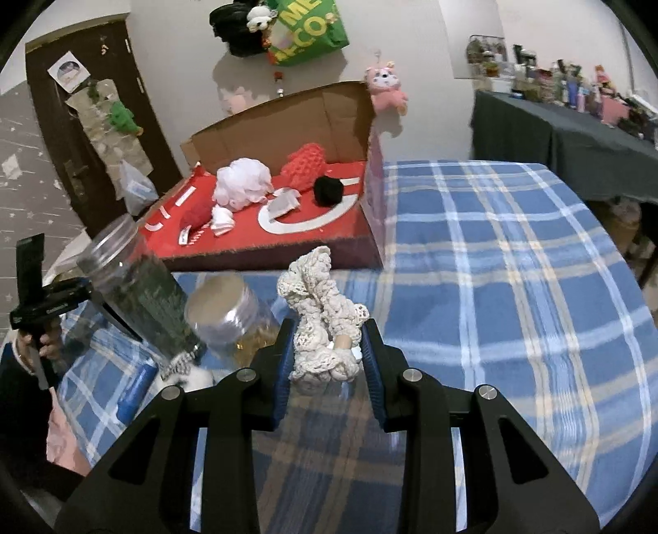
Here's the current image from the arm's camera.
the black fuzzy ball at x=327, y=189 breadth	1.5 inches.
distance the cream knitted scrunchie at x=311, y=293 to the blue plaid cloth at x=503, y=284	6.0 inches.
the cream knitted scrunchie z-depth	5.0 inches.
